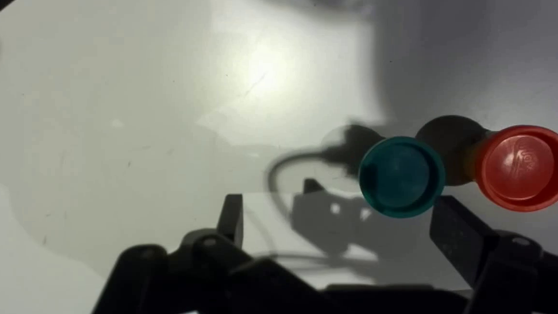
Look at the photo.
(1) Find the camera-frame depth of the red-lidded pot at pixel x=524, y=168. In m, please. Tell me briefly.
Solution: Roughly 0.211 metres.
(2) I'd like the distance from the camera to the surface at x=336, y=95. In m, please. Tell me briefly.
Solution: Estimated at 0.270 metres.
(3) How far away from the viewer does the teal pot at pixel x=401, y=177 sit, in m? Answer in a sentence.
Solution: I'd estimate 0.223 metres.
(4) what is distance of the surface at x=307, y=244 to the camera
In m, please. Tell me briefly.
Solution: 0.291 metres, roughly.
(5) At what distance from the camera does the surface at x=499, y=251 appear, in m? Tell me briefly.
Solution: Roughly 0.110 metres.
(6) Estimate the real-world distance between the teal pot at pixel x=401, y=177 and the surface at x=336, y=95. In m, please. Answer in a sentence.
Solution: They're about 0.083 metres apart.
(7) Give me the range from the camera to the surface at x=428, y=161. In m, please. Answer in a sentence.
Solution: The camera is 0.218 metres from the surface at x=428, y=161.
